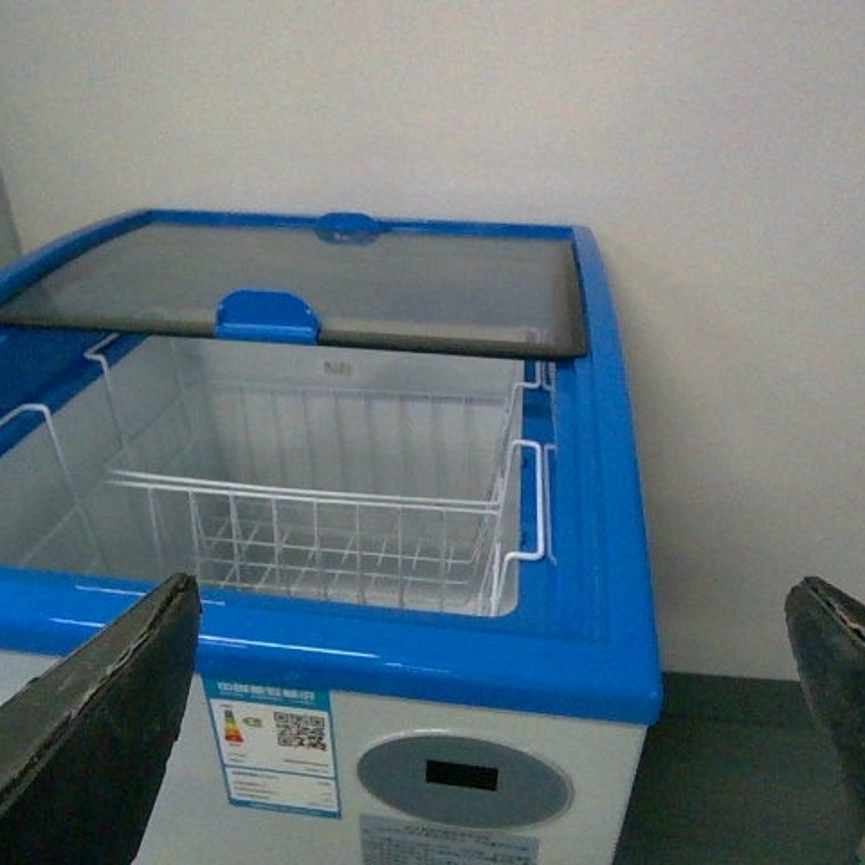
* **the fridge at <593, 541> from gripper fingertips:** 0.29 metres
